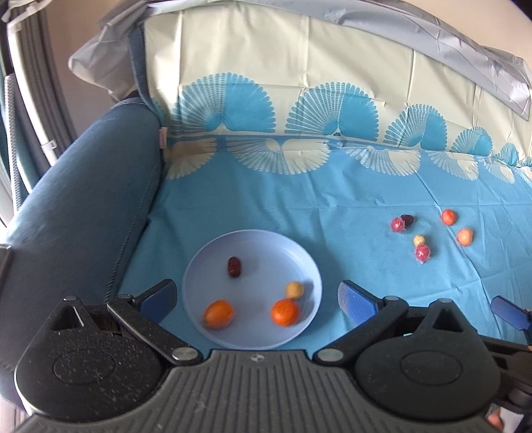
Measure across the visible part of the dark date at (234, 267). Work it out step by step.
True size ≈ 3.2 cm
Endpoints: (234, 256), (234, 277)
Size in the image = 277 − 256 = 21 px
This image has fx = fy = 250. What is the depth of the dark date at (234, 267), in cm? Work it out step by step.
Depth = focal length × true size ÷ size in the image = 250 × 3.2 ÷ 21 = 38.1 cm
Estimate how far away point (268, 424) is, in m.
0.037
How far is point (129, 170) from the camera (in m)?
0.421
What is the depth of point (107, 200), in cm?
34.5
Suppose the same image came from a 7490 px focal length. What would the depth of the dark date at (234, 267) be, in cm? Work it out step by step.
Depth = focal length × true size ÷ size in the image = 7490 × 3.2 ÷ 21 = 1141.3 cm
